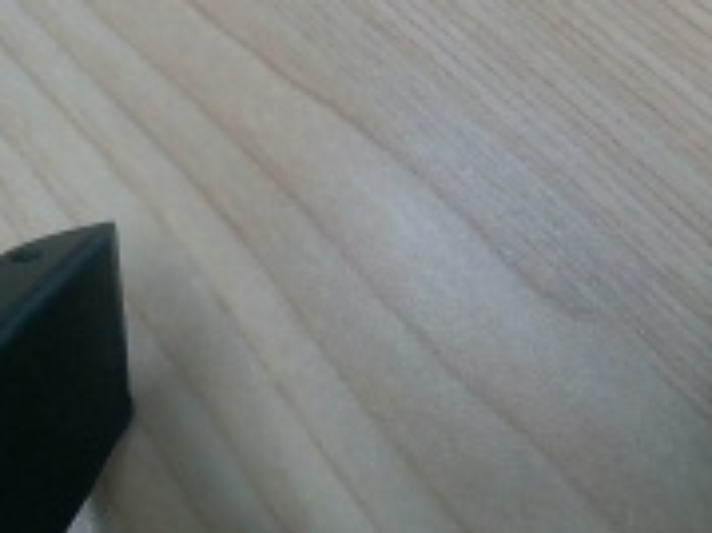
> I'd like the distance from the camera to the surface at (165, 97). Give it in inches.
approx. 4.8 in
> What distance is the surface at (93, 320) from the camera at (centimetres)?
approx. 8.2 cm
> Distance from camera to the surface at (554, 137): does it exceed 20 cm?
no
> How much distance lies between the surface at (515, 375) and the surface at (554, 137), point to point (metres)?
approx. 0.035 m
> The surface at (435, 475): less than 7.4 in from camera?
yes
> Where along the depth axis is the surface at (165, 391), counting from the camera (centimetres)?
approx. 10.3 cm
